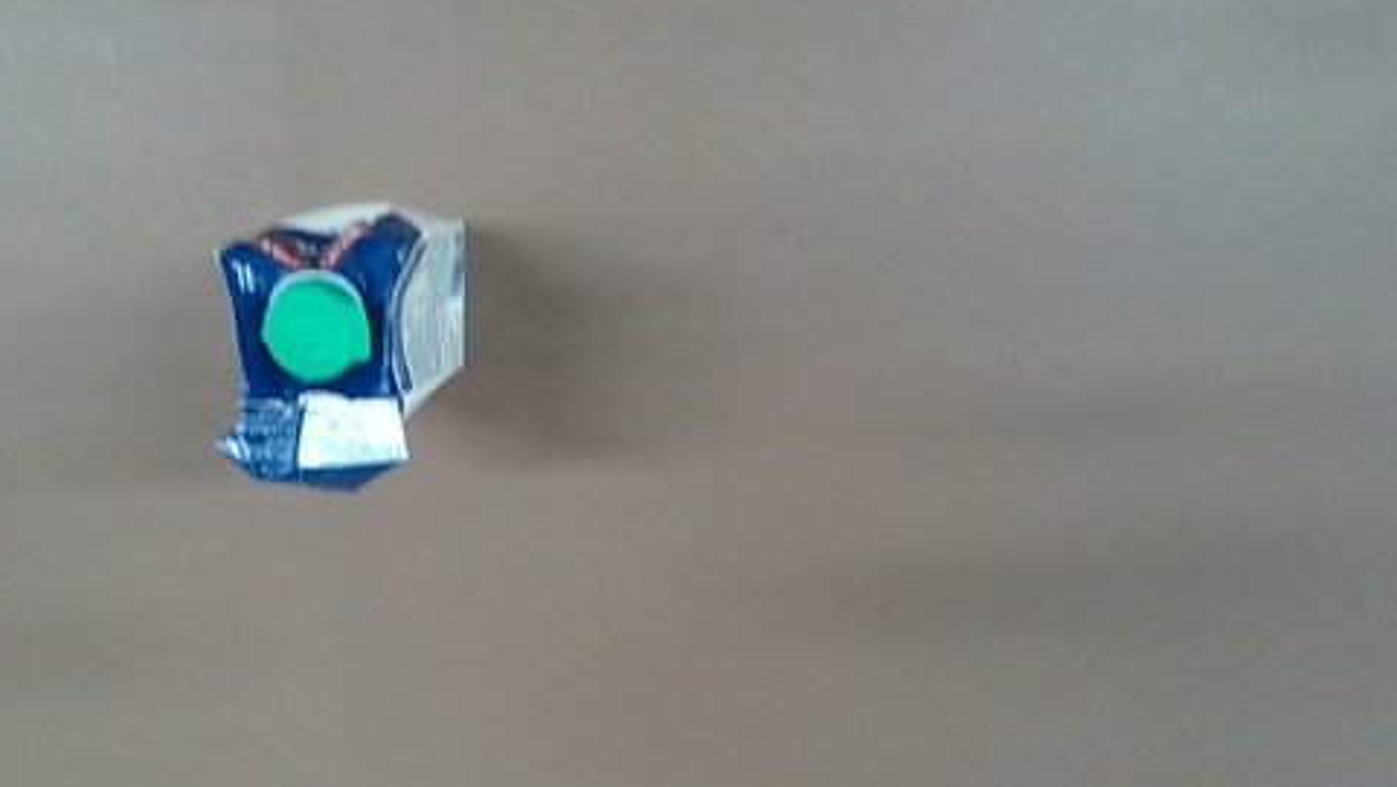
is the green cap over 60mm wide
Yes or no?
no
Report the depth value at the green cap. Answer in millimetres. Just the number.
356
